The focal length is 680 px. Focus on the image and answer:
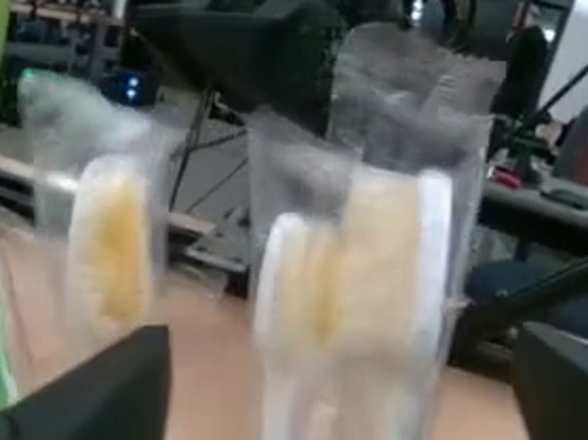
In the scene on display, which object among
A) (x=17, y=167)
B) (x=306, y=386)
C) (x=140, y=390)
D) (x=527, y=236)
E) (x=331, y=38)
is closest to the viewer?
(x=140, y=390)

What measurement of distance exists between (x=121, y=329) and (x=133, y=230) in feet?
0.049

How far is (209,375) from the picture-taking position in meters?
0.411

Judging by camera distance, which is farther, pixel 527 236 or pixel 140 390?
pixel 527 236

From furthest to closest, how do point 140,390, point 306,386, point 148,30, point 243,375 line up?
point 243,375
point 148,30
point 306,386
point 140,390

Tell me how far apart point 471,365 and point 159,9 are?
0.356 metres

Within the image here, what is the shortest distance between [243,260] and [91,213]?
18.25 inches

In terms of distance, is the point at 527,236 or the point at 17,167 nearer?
the point at 17,167

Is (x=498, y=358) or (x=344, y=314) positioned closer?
(x=344, y=314)

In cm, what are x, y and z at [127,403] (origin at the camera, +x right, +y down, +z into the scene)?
(-2.1, 2.3, 8.3)

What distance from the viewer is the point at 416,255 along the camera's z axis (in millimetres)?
102

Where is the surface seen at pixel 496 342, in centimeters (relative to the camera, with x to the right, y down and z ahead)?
(16.0, 9.7, 54.2)

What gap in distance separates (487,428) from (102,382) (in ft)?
1.342

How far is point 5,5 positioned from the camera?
0.478 meters

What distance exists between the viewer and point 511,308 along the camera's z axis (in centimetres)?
52.2

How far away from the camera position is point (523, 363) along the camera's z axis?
0.104 m

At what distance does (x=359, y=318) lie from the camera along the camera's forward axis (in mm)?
105

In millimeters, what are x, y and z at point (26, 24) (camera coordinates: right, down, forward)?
(-1883, -1375, 4742)

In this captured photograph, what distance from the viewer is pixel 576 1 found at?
181.33 inches

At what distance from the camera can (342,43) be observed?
366 mm

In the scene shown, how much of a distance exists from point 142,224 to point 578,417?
6.5cm

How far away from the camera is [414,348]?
0.328 feet
